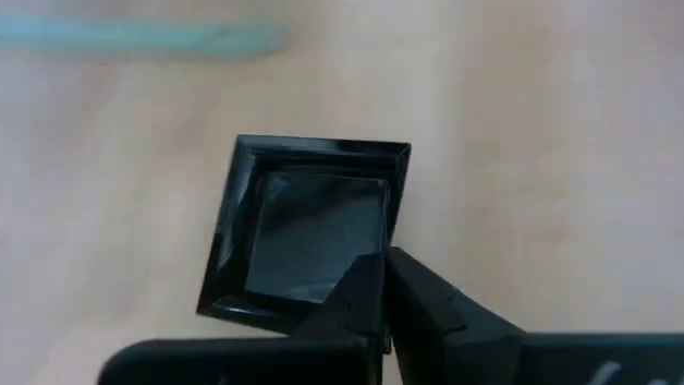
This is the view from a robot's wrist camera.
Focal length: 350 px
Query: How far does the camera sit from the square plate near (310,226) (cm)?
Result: 12.0 cm
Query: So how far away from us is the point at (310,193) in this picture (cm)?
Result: 12.3 cm
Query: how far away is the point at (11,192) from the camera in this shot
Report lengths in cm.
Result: 13.5 cm
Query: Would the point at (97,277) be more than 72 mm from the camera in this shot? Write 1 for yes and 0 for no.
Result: 1
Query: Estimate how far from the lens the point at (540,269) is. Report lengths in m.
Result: 0.120 m
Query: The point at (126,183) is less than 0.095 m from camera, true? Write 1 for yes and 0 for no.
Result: 0
